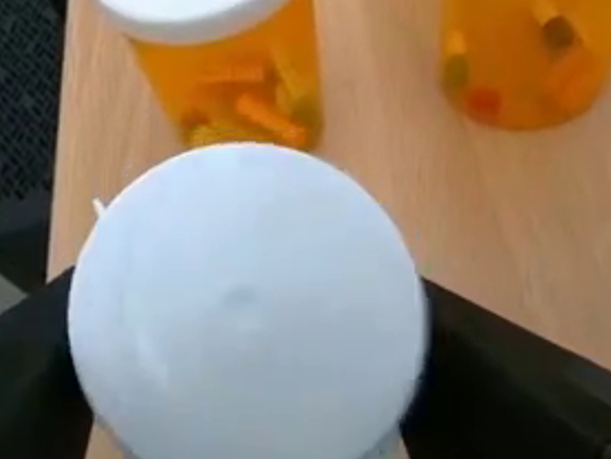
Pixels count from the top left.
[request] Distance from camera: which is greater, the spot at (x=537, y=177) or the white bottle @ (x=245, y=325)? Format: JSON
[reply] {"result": "spot at (x=537, y=177)"}
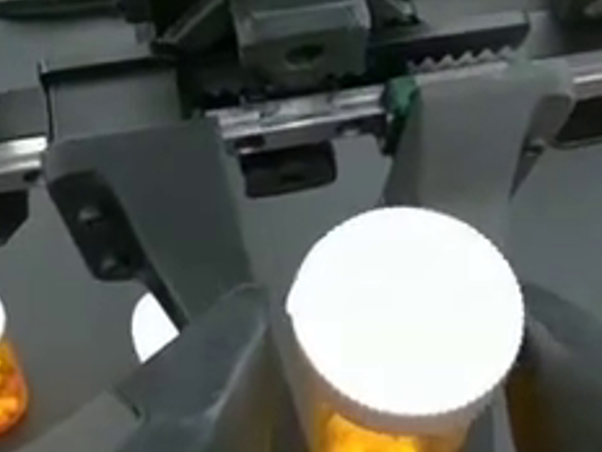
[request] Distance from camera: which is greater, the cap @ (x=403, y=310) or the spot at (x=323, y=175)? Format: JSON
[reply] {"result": "spot at (x=323, y=175)"}
